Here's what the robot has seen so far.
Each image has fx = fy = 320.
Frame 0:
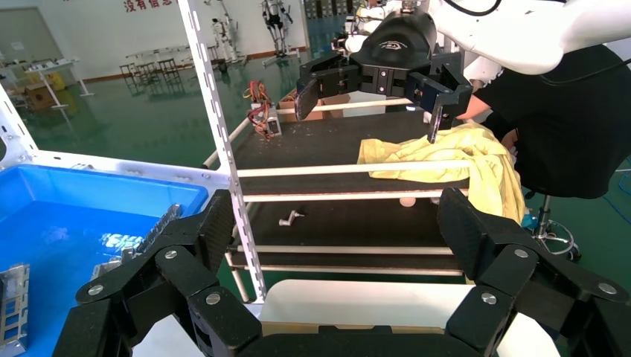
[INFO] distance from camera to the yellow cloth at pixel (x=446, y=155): 4.2 feet
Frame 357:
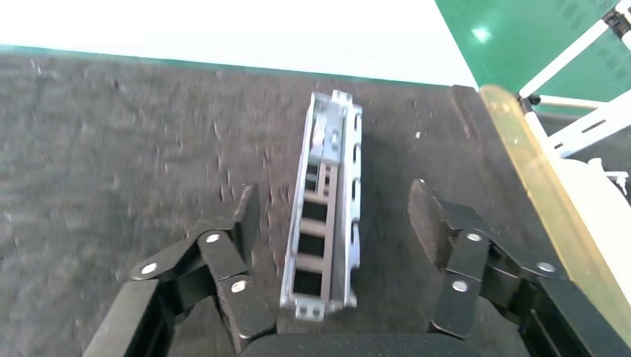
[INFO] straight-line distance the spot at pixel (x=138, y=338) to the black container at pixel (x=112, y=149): 0.4 feet
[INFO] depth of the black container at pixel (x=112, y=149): 0.6 feet
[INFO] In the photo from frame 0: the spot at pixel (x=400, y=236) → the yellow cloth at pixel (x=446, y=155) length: 1.3 feet
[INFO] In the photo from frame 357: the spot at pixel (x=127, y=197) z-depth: 0.5 feet
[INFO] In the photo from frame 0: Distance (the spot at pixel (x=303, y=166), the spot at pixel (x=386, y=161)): 1.1 feet
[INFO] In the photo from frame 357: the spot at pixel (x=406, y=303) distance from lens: 0.6 feet
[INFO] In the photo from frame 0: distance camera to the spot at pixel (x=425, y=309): 2.4 feet
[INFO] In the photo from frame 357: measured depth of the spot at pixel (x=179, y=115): 0.6 feet
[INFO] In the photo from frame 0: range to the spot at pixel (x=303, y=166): 4.1 feet
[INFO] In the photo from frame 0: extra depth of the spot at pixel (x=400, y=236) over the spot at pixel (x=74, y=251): 3.0 feet
